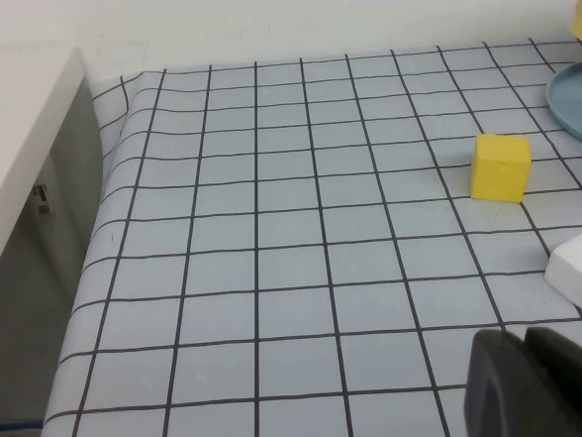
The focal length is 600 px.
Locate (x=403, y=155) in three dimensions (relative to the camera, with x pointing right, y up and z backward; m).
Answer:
(0.097, 0.055, -0.521)

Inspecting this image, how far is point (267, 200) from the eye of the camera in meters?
0.482

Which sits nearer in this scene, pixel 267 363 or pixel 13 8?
pixel 267 363

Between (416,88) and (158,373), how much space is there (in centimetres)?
39.7

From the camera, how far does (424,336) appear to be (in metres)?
0.368

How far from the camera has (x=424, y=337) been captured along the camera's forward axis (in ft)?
1.208

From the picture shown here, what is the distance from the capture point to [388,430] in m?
0.322

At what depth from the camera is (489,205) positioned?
461 mm

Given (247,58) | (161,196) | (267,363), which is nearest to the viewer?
(267,363)

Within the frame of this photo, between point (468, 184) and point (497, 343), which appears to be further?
point (468, 184)

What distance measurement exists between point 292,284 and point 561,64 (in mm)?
414

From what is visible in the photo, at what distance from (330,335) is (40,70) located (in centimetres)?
43.0

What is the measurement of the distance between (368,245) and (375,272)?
28mm

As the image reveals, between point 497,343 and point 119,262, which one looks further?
point 119,262

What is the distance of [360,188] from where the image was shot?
0.487m

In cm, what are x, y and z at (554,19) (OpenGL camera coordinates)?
(28.8, 21.8, -66.6)

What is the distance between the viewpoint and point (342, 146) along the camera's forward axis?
0.538m

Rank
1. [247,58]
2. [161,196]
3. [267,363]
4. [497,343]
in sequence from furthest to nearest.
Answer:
[247,58], [161,196], [267,363], [497,343]

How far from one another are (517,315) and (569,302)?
3.7 cm

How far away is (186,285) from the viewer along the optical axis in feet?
1.352

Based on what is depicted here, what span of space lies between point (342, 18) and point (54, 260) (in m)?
0.450

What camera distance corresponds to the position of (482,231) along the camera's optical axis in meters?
0.439

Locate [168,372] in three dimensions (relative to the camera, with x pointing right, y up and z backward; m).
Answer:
(-0.072, -0.091, -0.357)
